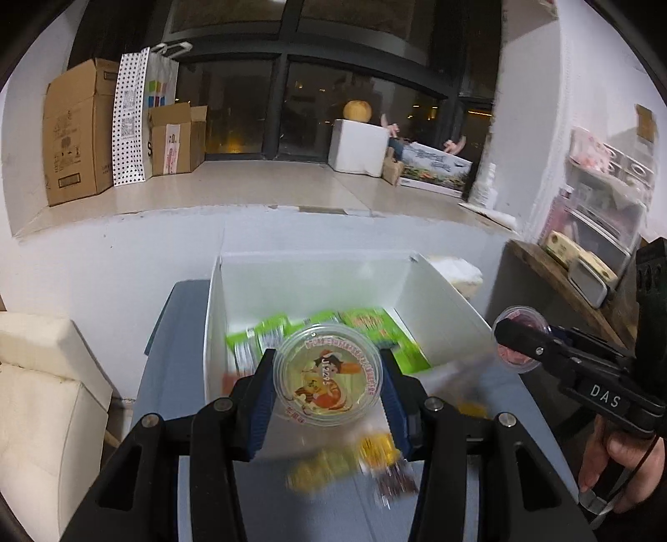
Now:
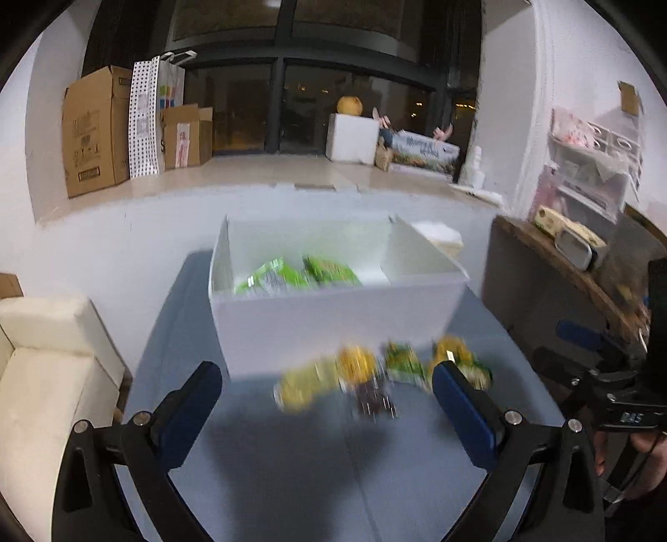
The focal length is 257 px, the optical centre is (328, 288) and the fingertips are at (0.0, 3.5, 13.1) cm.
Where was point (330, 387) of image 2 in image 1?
[350, 470]
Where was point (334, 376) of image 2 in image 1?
[353, 459]
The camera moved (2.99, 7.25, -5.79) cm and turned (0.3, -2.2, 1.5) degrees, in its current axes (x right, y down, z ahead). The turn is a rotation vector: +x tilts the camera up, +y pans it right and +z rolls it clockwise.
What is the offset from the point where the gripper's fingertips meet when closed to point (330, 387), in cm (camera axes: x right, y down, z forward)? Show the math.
Same point in image 1: (350, 470)
Lens distortion: too large to triangulate
Depth by eye: about 26.4 cm
Right of the camera: about 0.2 cm
Down from the camera: about 10.6 cm
Offset = (right, down, depth) - fingertips = (0.2, 10.6, 26.4) - (0.0, 3.5, 13.1) = (0.2, 7.1, 13.3) cm
Between the fingers? no
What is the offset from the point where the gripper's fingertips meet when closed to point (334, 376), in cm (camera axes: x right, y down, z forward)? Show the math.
Same point in image 1: (353, 459)
Lens distortion: too large to triangulate
Depth by eye: about 26.6 cm
Right of the camera: about 0.6 cm
Down from the camera: about 9.5 cm
Offset = (right, down, depth) - fingertips = (0.6, 9.5, 26.6) - (0.0, 3.5, 13.1) = (0.6, 6.0, 13.5) cm
Between the fingers? no
